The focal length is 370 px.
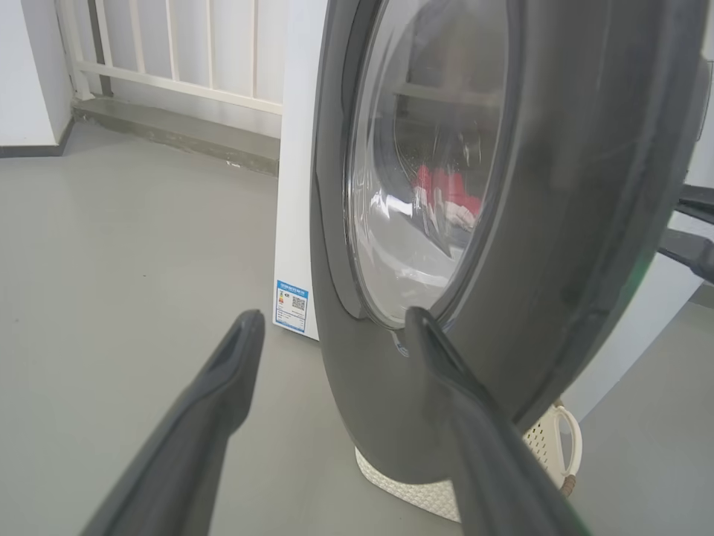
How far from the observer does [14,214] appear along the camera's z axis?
94.2cm

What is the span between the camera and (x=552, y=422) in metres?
0.528

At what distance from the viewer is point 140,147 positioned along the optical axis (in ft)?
4.399

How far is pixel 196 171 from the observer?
124.2cm

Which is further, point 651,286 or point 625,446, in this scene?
point 625,446

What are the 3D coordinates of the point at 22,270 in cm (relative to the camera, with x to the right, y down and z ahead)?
(-78.2, 0.7, 77.7)

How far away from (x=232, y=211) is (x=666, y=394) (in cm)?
118.1

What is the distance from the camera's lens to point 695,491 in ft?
2.011

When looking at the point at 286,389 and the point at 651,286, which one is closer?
the point at 651,286

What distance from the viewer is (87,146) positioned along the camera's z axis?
1332 millimetres

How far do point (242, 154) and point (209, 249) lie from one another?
18.06 inches

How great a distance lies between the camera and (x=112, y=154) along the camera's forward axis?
1.304 metres

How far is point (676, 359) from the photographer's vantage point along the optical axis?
2.956 ft

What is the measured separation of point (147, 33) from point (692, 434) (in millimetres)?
1766

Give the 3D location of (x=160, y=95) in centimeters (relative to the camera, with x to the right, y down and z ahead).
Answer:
(-73.9, -64.9, 128.6)

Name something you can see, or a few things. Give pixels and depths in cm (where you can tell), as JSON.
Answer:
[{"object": "clothes", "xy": [446, 194]}, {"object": "white railing", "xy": [170, 51], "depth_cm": 110.9}]

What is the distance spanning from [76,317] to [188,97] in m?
0.941

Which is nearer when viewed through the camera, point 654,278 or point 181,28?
point 654,278
